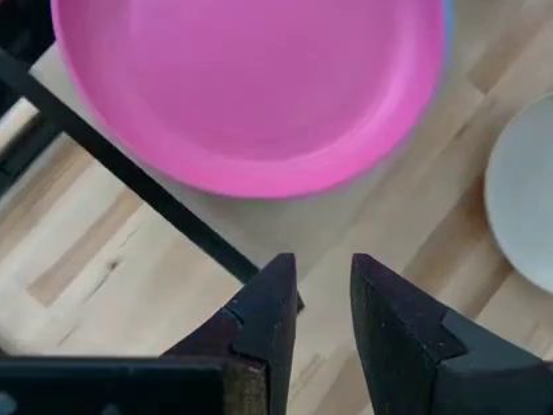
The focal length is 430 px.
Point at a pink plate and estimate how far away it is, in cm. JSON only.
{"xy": [255, 60], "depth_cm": 23.0}
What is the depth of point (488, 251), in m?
0.422
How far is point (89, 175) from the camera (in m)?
0.385
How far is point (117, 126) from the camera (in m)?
0.204
